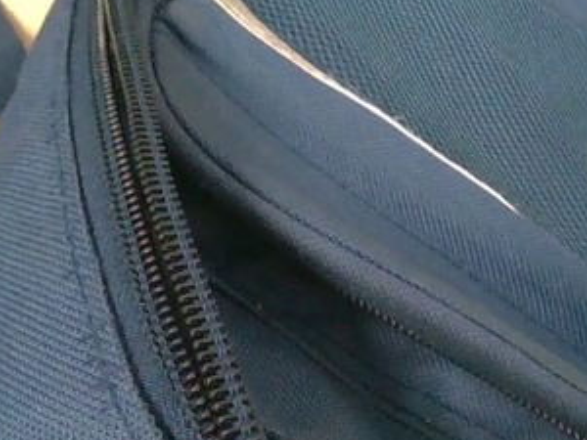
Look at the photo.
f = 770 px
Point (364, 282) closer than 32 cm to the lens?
yes

